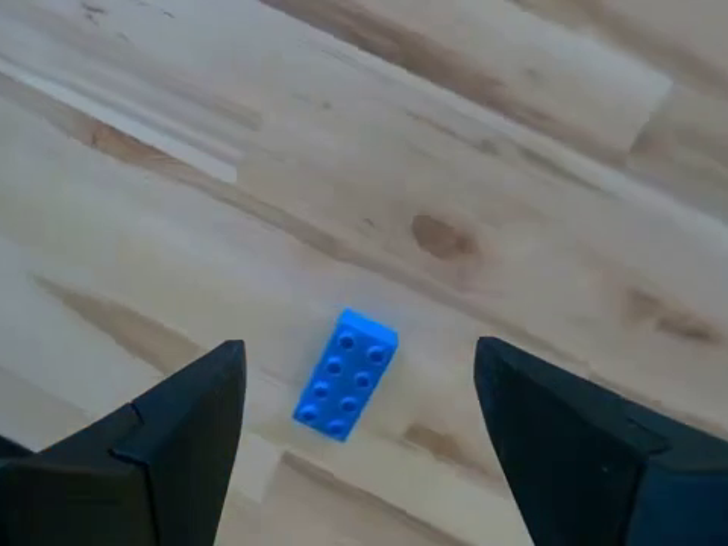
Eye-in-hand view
Still short of the oblong blue studded plastic brick at column 361, row 346 after the jaws advance 240 millimeters straight ahead? True or false?

False

